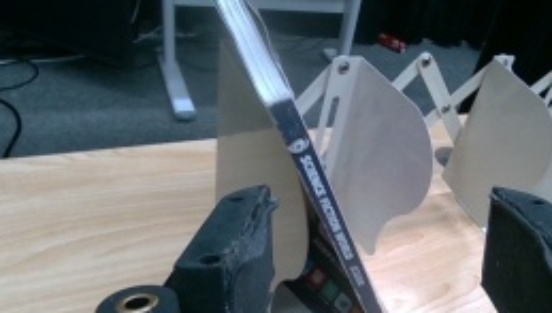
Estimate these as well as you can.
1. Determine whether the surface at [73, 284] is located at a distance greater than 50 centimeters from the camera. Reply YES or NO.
NO
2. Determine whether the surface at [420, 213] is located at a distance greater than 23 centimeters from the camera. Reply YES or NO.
YES
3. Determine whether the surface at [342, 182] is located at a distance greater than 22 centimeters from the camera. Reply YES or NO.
YES
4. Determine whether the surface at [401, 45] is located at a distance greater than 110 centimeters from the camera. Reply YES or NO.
YES
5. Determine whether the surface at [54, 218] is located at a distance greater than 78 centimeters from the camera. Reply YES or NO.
NO
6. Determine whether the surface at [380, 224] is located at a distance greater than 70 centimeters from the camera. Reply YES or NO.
NO
